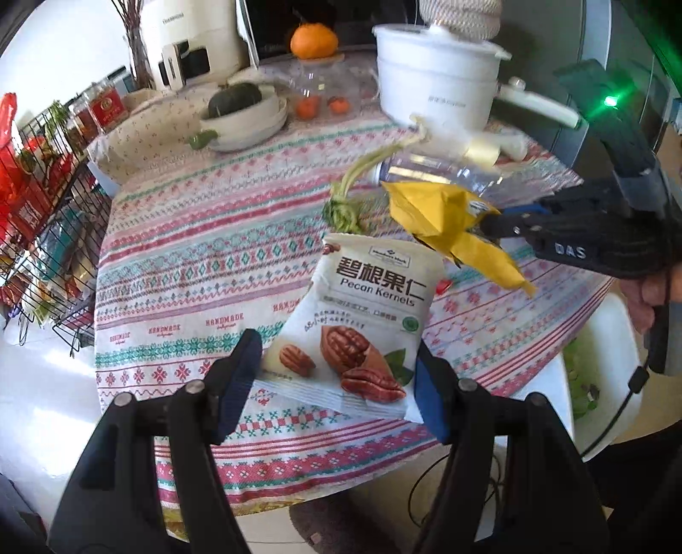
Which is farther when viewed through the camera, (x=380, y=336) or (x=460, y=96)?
(x=460, y=96)

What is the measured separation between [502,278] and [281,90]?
0.475 m

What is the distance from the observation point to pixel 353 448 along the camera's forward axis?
6.37 inches

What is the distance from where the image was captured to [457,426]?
6.0cm

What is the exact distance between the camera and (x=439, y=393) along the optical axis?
0.070 metres

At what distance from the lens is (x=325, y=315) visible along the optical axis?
4.12 inches

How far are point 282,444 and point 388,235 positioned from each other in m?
0.221

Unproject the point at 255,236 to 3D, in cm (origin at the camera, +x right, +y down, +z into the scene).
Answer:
(-8.3, -3.6, 28.5)

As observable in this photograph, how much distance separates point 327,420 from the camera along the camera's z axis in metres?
0.175

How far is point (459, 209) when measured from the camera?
0.521 feet

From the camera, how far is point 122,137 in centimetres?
41.7

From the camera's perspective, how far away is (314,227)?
28.5 cm

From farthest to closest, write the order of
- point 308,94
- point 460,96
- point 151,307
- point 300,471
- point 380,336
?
point 308,94 > point 460,96 > point 151,307 > point 300,471 > point 380,336

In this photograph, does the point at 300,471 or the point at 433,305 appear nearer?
the point at 300,471

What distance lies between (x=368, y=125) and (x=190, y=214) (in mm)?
327

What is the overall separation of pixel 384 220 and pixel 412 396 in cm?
22.0

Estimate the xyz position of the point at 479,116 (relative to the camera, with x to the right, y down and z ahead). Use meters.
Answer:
(0.250, -0.255, 0.331)

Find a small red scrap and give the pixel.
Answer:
(443,285)
